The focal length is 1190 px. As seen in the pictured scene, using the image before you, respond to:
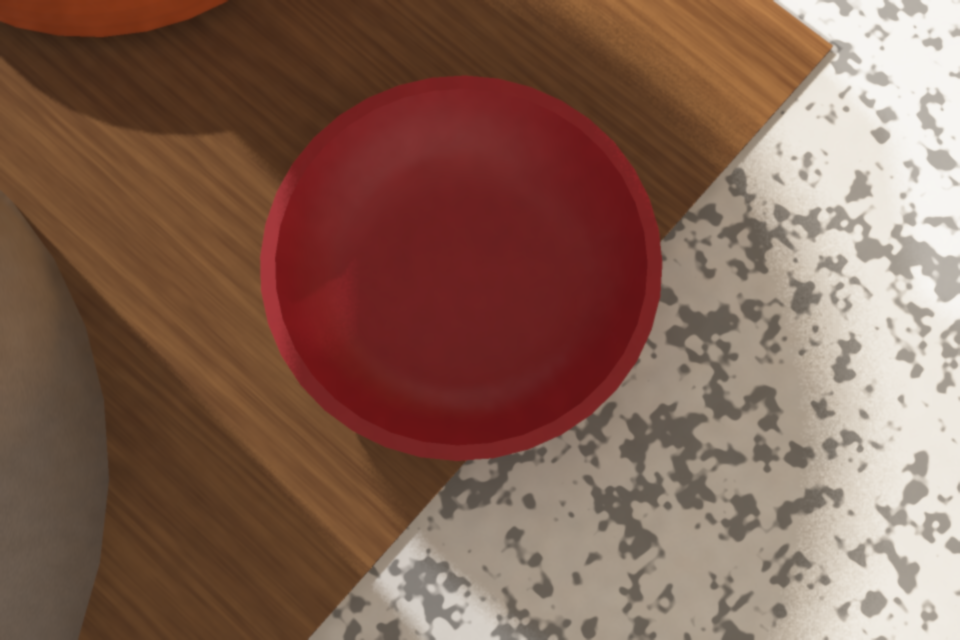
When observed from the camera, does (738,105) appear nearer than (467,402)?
No

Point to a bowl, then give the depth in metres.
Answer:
(461, 268), 0.254 metres

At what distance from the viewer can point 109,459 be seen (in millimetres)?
248

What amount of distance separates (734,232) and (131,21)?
14.1 cm

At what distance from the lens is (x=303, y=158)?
24.4 centimetres

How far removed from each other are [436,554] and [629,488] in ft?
0.139

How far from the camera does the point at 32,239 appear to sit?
245mm

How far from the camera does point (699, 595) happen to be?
0.796ft

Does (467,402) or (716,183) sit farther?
(716,183)

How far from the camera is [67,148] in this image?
265 millimetres

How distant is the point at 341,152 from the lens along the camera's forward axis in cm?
24.8

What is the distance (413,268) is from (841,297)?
93 mm

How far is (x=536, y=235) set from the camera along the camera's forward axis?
0.838 feet

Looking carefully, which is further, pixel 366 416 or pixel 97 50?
pixel 97 50

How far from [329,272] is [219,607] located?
72mm

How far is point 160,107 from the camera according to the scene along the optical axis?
26.8cm

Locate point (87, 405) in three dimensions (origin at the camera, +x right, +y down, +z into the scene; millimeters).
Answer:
(-78, 17, 238)

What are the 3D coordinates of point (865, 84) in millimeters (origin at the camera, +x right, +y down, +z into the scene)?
(88, -53, 271)
